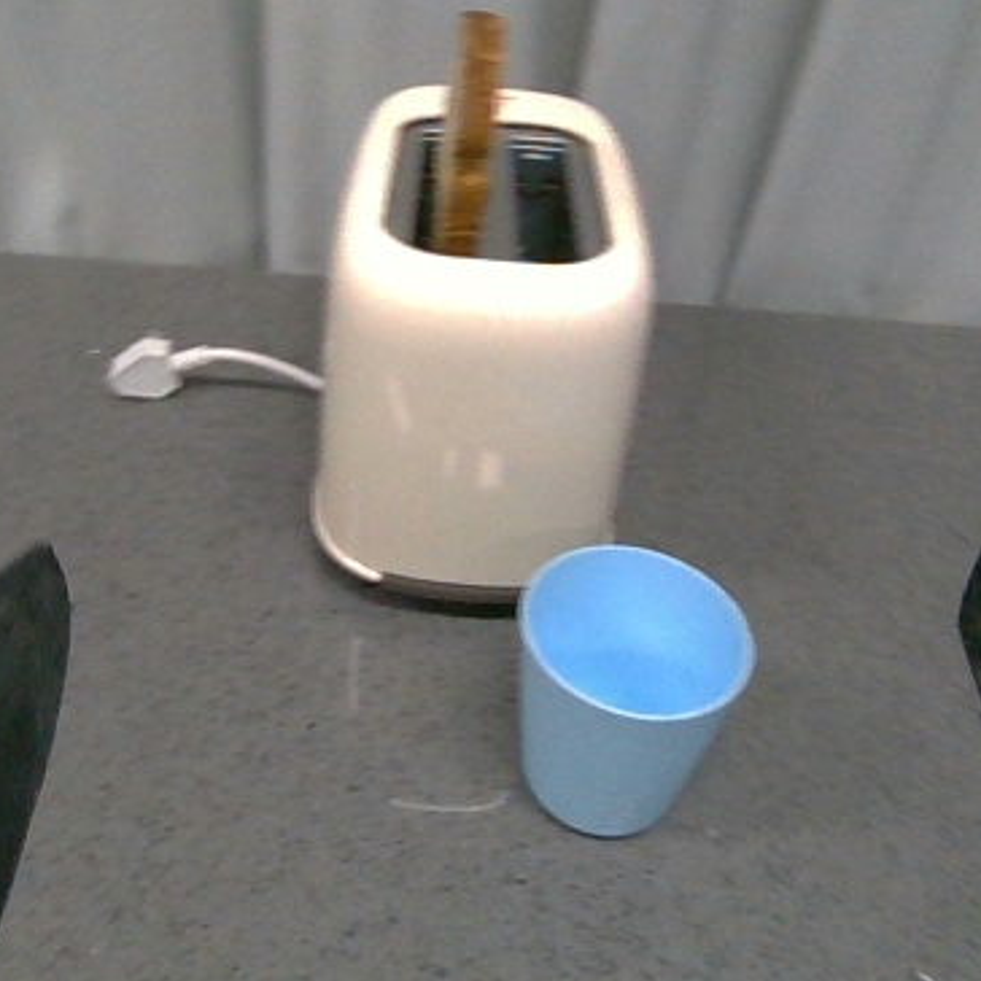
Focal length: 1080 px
**Question:** Compute the x-y correction (end-effector frame, no approach) needed to point the gripper at the cup seen at (637, 648).
(A) 8.3cm right, 22.7cm up
(B) 8.3cm right, 22.7cm down
(C) 8.3cm left, 22.7cm down
(D) 8.3cm left, 22.7cm up
**Answer:** B

**Question:** If the gripper moves 49cm in the direction it points, is it still short of the cup seen at (637, 648), or not?
(A) Yes
(B) No
**Answer:** B

